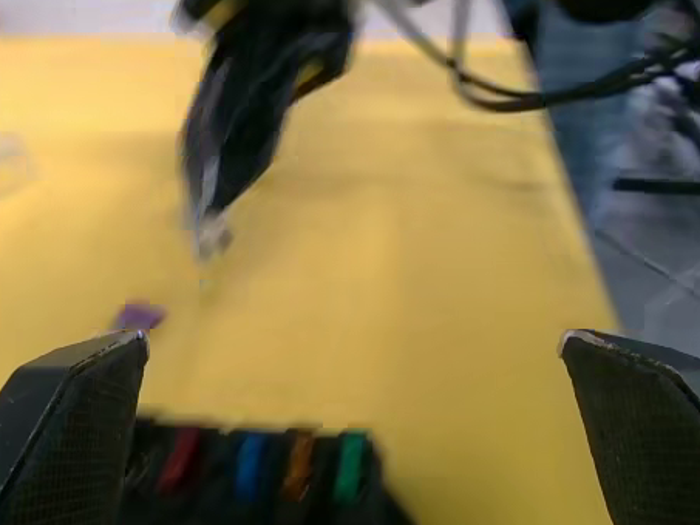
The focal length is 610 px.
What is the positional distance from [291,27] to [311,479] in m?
0.159

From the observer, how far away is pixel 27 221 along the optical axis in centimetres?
32.0

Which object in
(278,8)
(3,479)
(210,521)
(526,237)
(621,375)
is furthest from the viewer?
(526,237)

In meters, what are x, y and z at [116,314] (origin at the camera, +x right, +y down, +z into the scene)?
(-0.104, 0.023, 0.263)

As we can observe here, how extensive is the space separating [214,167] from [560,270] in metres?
0.171

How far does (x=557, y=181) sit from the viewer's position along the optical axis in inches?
14.00

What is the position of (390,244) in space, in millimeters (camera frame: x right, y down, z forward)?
(19, -9, 303)

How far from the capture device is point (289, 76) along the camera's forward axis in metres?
0.224

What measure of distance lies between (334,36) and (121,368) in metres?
0.185

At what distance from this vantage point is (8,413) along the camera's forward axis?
0.210ft

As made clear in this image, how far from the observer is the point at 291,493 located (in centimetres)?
15.5

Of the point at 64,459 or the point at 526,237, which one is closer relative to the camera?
the point at 64,459

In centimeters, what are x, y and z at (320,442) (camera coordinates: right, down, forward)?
(-0.8, 5.0, 16.8)

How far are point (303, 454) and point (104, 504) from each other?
0.090 m

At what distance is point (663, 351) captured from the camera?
0.085 meters

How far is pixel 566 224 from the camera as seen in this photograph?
32.2 cm

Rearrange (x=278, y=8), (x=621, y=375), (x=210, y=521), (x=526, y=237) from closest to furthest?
(x=621, y=375) < (x=210, y=521) < (x=278, y=8) < (x=526, y=237)

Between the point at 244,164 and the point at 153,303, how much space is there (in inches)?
3.67

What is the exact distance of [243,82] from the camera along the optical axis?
21.4 cm

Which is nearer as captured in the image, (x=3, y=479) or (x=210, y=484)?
(x=3, y=479)

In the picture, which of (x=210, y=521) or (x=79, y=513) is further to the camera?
(x=210, y=521)

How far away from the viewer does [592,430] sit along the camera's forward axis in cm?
9.5

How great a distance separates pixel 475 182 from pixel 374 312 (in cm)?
12.5
